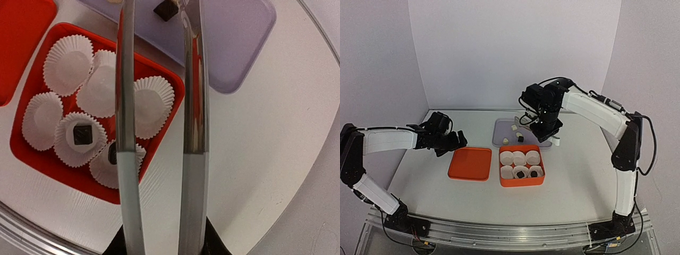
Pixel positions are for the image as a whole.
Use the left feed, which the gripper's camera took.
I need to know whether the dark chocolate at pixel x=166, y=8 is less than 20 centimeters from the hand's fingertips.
no
